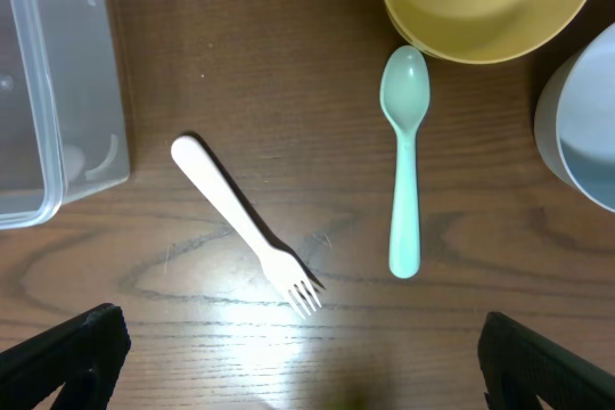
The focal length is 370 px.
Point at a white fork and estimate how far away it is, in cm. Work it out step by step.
Location: (284, 272)
Edge pixels: (175, 140), (315, 308)
Apparent size = sqrt((315 - 175)^2 + (308 - 140)^2) = 219 px
Real size: about 16.3 cm
Distance from the camera = focal length * real size / apparent size = 370 * 16.3 / 219 = 27.5 cm
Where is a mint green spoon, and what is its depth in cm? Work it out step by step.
Location: (406, 79)
Edge pixels: (405, 46), (405, 277)
Apparent size = 277 - 46 = 231 px
Real size: about 16.0 cm
Distance from the camera = focal length * real size / apparent size = 370 * 16.0 / 231 = 25.6 cm
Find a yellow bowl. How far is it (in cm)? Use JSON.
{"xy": [474, 32], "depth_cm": 24.0}
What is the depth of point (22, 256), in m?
0.29
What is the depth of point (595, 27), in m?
0.24
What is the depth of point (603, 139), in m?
0.25
